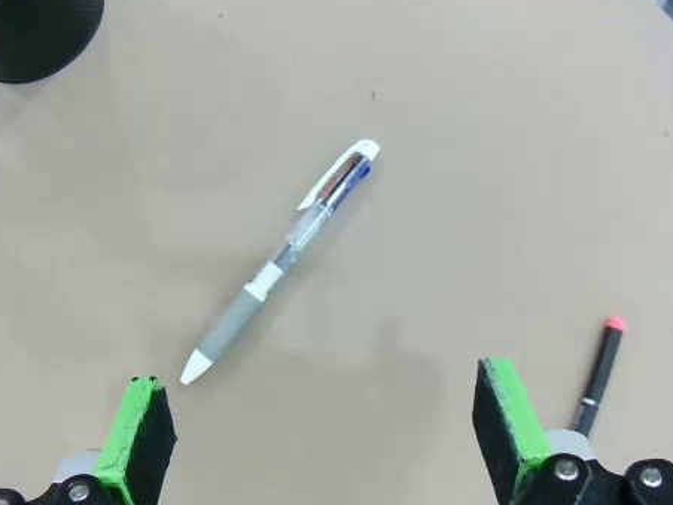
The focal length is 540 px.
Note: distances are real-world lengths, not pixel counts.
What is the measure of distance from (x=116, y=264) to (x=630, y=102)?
12.09 inches

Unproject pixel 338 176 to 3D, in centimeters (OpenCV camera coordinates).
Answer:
(0.1, -3.6, 25.4)

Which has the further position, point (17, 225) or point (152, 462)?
point (17, 225)

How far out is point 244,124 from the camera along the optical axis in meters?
0.25

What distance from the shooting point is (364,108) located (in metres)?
0.26

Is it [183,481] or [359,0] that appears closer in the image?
[183,481]

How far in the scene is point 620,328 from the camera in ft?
0.89

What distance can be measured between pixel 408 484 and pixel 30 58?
27.5 cm

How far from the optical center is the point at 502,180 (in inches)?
10.68

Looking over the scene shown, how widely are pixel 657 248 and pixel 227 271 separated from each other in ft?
0.82

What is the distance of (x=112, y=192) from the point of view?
23.4 centimetres

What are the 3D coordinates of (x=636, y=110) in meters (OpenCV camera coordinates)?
(0.188, -0.088, 0.294)

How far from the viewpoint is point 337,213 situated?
0.25 metres

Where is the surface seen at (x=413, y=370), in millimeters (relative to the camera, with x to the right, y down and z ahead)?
(37, 56, 254)

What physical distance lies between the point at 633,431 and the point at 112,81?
345mm

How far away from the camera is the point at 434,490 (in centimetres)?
25.0

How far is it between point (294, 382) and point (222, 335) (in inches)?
1.54

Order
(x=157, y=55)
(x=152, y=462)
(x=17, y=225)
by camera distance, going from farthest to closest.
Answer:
1. (x=157, y=55)
2. (x=17, y=225)
3. (x=152, y=462)

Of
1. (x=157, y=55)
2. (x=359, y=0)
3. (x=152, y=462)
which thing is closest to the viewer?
(x=152, y=462)

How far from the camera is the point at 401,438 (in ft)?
0.82

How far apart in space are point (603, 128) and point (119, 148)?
26.6 centimetres

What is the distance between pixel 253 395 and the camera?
9.39 inches

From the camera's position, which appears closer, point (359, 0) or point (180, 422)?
point (180, 422)
